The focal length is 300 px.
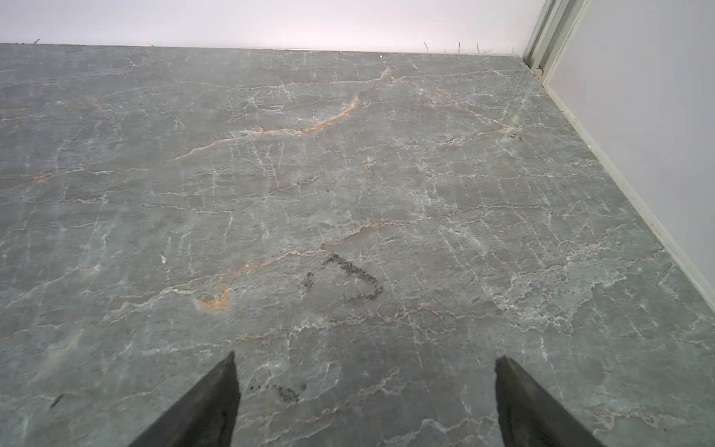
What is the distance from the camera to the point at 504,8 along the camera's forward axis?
36.6cm

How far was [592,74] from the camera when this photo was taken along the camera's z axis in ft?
0.962

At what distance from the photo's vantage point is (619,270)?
7.82 inches

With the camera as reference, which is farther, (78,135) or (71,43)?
(71,43)

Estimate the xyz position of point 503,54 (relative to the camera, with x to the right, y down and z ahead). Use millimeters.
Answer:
(209, -227, 405)

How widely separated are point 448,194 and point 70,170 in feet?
0.978

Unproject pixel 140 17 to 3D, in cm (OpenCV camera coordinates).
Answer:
(-26.5, -23.6, 35.8)

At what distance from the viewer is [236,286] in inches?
7.32

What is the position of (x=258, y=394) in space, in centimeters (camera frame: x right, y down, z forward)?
(-4.9, 8.0, 15.4)

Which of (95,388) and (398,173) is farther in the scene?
(398,173)

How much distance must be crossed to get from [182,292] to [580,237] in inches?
10.70

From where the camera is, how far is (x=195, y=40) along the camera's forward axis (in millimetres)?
373

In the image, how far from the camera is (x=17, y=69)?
1.041 feet

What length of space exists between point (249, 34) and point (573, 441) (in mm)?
450

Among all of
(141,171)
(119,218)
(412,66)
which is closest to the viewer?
(119,218)

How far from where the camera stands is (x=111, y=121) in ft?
0.892

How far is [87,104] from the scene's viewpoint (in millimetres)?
286

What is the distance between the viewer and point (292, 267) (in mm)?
194

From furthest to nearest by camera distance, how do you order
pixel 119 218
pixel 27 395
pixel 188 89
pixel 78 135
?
pixel 188 89
pixel 78 135
pixel 119 218
pixel 27 395

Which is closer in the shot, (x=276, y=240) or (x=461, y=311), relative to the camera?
(x=461, y=311)

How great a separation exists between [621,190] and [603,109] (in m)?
0.090

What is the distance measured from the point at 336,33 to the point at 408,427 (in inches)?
15.87

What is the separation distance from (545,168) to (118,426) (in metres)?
0.326
